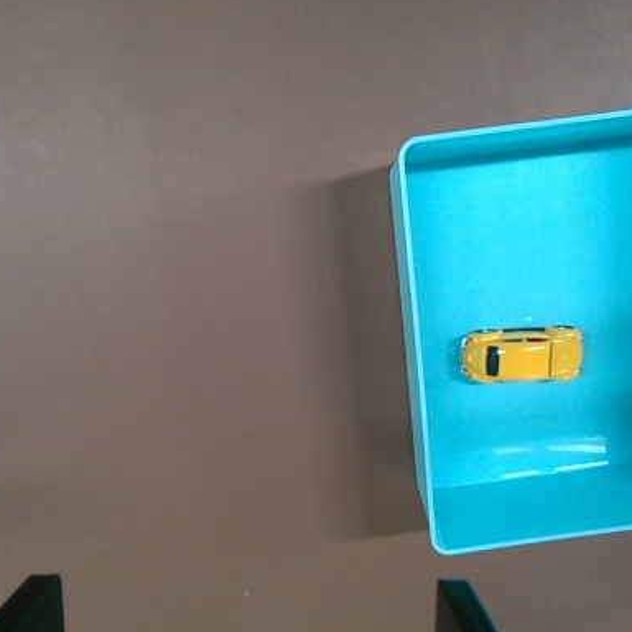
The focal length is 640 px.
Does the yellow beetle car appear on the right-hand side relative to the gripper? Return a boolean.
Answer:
True
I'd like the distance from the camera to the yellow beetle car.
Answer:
536 millimeters
